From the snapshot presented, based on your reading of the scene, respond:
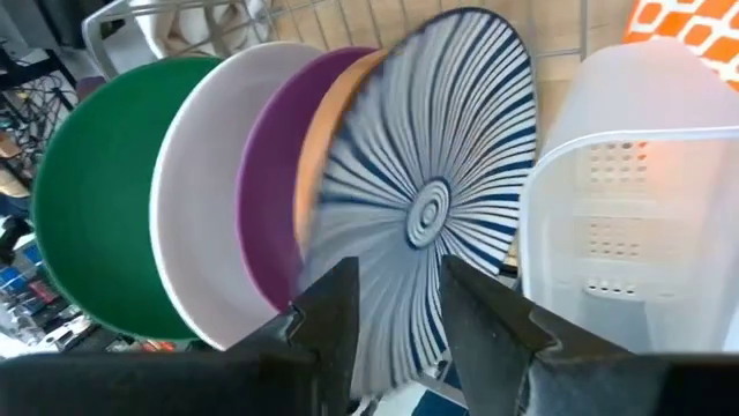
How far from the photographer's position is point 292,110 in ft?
0.67

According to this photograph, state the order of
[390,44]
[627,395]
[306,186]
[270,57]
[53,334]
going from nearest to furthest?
1. [627,395]
2. [306,186]
3. [270,57]
4. [390,44]
5. [53,334]

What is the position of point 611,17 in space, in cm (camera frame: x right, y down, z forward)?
(13.0, -10.1, 20.1)

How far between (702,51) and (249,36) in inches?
13.01

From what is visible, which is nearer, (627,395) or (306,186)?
(627,395)

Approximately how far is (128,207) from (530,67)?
0.31 meters

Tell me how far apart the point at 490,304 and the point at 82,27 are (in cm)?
35.3

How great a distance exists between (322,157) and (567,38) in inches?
6.36

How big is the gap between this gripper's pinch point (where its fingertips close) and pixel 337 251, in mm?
92

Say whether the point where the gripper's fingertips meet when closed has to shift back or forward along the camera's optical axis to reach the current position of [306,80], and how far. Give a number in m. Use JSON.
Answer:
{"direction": "forward", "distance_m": 0.098}

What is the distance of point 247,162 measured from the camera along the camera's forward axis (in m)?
0.20

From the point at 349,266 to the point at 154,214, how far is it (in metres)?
0.15

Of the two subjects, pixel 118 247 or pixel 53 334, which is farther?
pixel 53 334

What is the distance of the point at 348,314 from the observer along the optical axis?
0.07 m

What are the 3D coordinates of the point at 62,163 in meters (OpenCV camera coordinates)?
(-0.210, -0.029, 0.256)

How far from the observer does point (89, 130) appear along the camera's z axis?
0.858 feet

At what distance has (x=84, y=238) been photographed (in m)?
0.27

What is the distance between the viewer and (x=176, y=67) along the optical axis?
0.947 ft

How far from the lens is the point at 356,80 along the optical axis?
18.7cm

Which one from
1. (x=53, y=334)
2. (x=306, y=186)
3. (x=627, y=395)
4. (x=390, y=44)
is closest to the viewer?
(x=627, y=395)

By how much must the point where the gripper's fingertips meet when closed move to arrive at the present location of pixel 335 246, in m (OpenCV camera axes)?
(-0.028, 0.002, 0.086)

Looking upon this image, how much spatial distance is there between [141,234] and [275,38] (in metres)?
0.21

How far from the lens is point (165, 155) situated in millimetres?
195

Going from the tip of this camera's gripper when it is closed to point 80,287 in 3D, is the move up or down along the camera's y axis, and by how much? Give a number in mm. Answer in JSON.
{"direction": "down", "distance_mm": 41}

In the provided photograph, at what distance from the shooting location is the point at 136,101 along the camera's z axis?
0.905 ft

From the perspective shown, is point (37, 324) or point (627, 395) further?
point (37, 324)

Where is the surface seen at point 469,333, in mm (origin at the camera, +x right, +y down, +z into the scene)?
(22, 28, 83)
